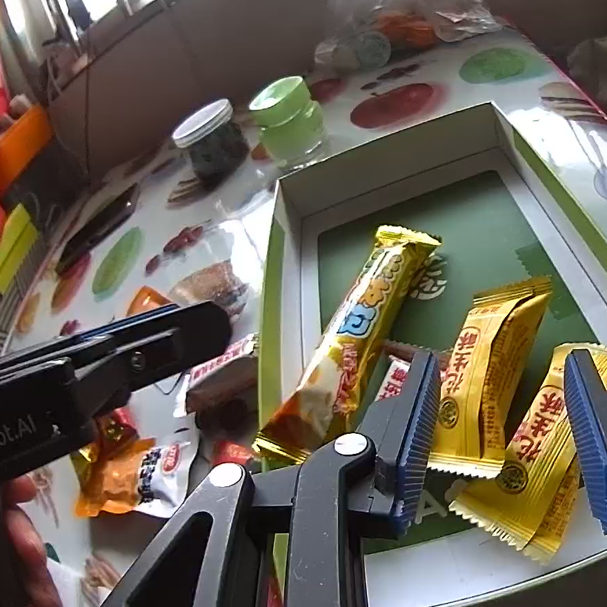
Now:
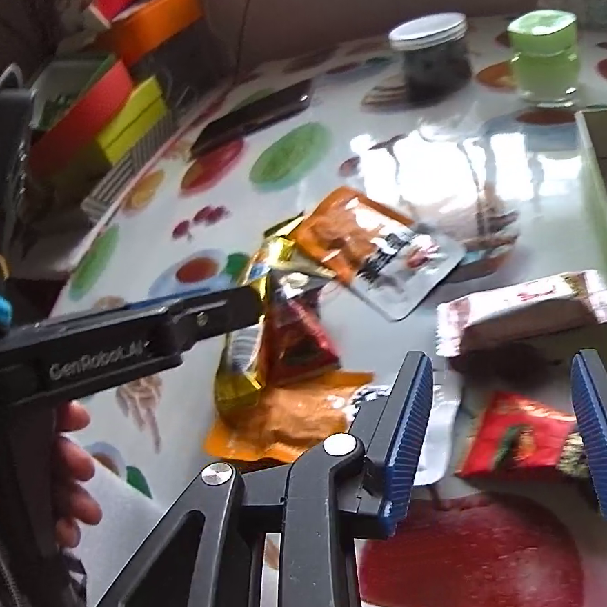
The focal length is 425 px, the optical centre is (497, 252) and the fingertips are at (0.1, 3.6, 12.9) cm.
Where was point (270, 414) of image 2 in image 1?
[103, 480]
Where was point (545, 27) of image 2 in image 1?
[273, 98]
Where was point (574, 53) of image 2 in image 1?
[310, 110]
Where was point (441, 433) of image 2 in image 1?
[190, 477]
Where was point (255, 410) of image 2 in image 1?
[95, 479]
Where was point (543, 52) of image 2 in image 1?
[277, 121]
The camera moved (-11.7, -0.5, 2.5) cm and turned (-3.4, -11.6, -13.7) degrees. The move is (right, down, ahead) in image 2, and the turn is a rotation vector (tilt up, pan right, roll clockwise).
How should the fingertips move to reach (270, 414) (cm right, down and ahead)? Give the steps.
In image 1: (103, 480)
Lens distortion: too large to triangulate
Estimated depth ≈ 16.3 cm
Right of the camera ≈ -10.3 cm
Down from the camera ≈ 7.4 cm
From the fingertips = (right, down, depth) - fingertips = (-10.3, 7.4, 16.3) - (0.1, 3.6, 12.9) = (-10.4, 3.8, 3.4) cm
Would closing now pinch that exact spot? no
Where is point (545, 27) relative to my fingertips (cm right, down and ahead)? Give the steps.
In image 1: (273, 98)
Lens distortion: too large to triangulate
Estimated depth ≈ 28.5 cm
Right of the camera ≈ 3.6 cm
Down from the camera ≈ -16.8 cm
From the fingertips = (right, down, depth) - fingertips = (3.6, -16.8, 28.5) - (0.1, 3.6, 12.9) = (3.5, -20.4, 15.6) cm
Would closing now pinch that exact spot? no
